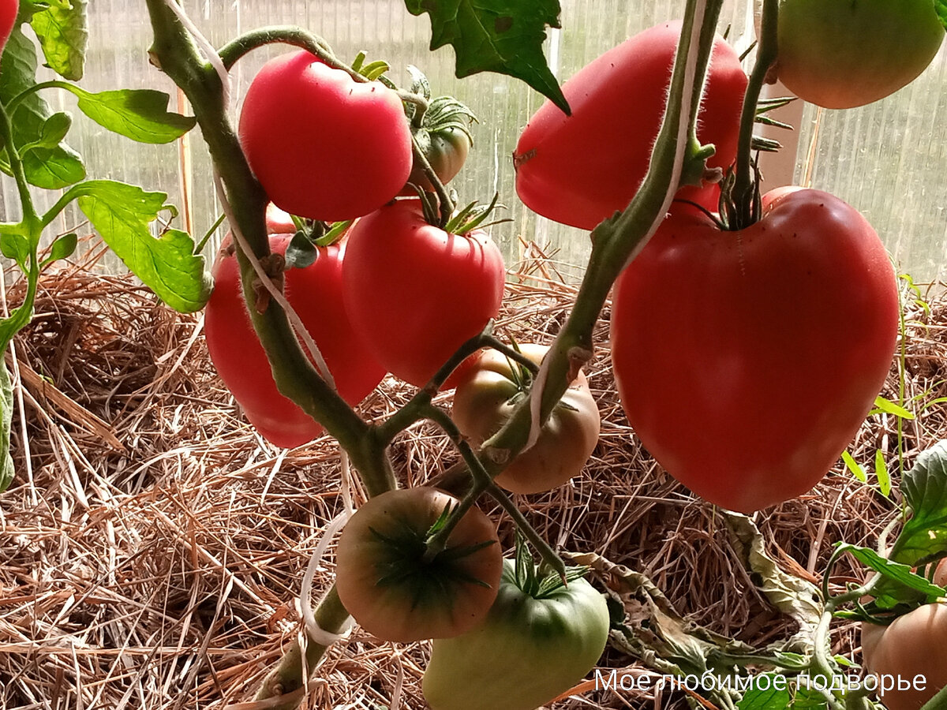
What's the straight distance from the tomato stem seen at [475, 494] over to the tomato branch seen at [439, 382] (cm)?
That's roughly 5.0 centimeters.
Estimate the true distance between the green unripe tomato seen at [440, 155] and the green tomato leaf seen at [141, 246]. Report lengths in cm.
~12.6 centimeters
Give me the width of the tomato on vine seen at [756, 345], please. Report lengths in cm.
About 9.6 centimeters, judging by the image.
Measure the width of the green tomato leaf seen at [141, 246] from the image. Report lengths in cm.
It's about 3.0 centimeters across.
